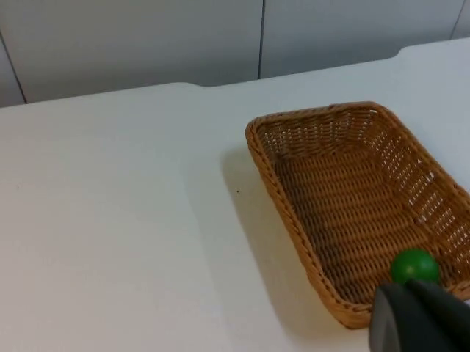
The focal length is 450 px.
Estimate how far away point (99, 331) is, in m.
0.432
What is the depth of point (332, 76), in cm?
76.8
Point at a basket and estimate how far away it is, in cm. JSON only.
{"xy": [352, 199], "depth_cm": 55.4}
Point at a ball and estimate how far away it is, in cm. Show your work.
Pixel: (415, 268)
Edge pixels: (391, 266), (438, 266)
Size in the image = 438 - 391 = 47 px
Real size ≈ 4.5 cm
Depth = focal length × real size / size in the image = 450 × 4.5 / 47 = 43.1 cm
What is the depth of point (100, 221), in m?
0.531
